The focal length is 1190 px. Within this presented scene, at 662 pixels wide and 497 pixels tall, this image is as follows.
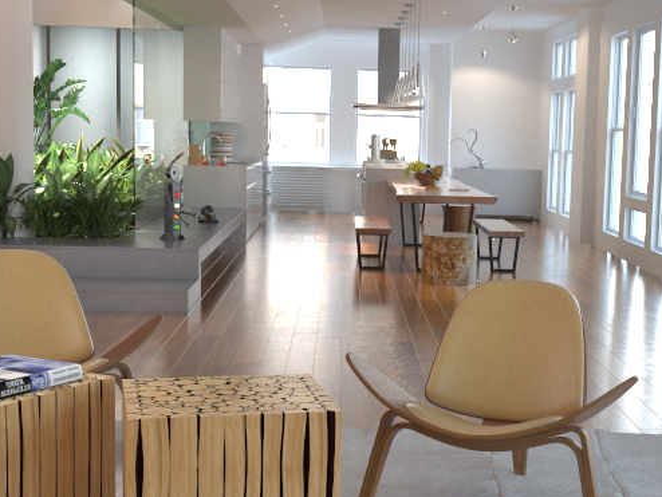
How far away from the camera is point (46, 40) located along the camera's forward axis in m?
13.4

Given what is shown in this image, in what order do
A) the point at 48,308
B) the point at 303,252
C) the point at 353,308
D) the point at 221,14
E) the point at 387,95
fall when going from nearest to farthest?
the point at 48,308
the point at 353,308
the point at 221,14
the point at 303,252
the point at 387,95

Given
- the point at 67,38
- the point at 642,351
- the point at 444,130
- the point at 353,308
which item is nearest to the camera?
the point at 642,351

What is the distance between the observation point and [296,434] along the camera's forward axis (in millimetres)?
3119

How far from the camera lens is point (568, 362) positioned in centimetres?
397

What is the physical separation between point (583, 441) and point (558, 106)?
1329 centimetres

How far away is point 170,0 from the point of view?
10.1 meters

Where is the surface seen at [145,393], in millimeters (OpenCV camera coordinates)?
(-508, 400, 3329)

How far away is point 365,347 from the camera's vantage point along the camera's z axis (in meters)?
6.88

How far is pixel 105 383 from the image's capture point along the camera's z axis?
3511mm

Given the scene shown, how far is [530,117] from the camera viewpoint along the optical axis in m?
17.3

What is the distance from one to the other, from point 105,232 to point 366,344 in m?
3.03

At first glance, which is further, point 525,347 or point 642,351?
point 642,351

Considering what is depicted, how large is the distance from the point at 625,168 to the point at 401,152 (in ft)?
21.0

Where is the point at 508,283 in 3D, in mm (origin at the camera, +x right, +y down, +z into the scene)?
(636, 125, 4217)

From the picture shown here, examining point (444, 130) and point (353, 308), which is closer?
point (353, 308)

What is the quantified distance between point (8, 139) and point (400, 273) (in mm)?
3409

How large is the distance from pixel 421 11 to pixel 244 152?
3540mm

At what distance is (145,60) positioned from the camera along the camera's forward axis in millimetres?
10416

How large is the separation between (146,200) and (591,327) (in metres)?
4.50

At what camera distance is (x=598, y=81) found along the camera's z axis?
13.3 m

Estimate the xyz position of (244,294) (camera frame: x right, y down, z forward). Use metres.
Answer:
(-0.64, 0.34, 9.01)

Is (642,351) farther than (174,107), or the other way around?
(174,107)
